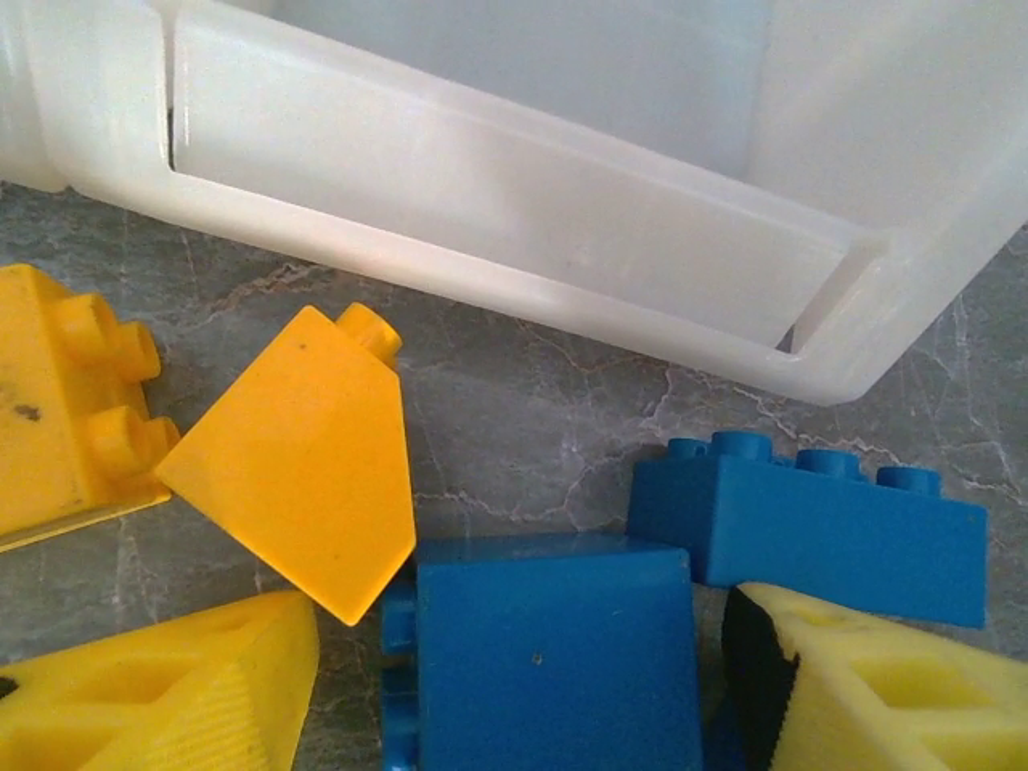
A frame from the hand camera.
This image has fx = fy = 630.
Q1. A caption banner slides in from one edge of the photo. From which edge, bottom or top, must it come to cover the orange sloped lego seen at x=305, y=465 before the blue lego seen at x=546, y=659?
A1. top

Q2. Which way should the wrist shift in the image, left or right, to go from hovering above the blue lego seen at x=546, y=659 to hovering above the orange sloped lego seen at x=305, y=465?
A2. left

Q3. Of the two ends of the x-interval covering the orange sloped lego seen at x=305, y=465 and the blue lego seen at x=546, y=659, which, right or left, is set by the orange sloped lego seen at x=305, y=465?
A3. left

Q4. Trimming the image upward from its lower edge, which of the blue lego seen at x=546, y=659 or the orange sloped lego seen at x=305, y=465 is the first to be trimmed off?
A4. the blue lego

